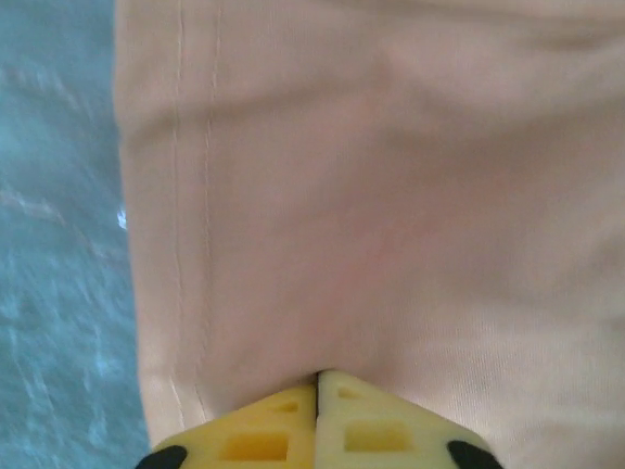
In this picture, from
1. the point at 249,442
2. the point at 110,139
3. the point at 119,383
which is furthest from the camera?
the point at 119,383

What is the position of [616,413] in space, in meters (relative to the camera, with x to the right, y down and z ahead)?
(0.075, 0.044, 0.105)

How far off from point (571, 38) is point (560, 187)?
2.8 cm

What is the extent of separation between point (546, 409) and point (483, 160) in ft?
0.218

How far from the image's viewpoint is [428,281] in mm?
95

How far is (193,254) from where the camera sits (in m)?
0.094

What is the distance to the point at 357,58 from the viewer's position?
80 millimetres

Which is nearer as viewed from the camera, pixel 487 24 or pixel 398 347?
pixel 487 24

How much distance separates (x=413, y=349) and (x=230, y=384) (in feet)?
0.144

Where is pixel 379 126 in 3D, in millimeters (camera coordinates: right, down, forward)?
(13, -21, 83)

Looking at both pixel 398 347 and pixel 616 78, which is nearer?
pixel 616 78

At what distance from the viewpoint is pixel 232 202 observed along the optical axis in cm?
8.9

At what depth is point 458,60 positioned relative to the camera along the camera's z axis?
3.09 inches

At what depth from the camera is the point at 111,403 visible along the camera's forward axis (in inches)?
4.48

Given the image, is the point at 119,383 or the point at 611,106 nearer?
the point at 611,106

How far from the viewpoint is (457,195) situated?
88mm

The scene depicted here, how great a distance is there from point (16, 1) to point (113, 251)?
0.052 metres

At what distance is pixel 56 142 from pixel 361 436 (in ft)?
0.272

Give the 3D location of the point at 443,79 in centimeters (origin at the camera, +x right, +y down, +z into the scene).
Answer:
(2.4, -2.9, 7.9)

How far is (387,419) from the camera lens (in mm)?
66

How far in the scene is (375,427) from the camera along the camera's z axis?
6.6cm

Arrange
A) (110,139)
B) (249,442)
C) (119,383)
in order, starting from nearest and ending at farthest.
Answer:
1. (249,442)
2. (110,139)
3. (119,383)

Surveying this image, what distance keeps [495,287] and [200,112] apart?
73 millimetres
